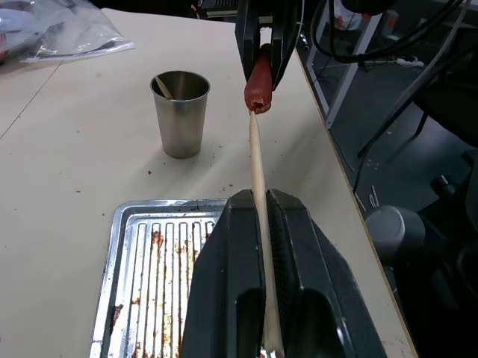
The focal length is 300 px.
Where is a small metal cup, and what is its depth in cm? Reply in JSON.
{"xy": [181, 115], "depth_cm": 28.9}
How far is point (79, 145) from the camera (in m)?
0.335
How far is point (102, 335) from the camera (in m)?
0.197
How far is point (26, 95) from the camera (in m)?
0.401
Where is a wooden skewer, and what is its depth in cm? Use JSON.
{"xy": [272, 338], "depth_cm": 6.7}
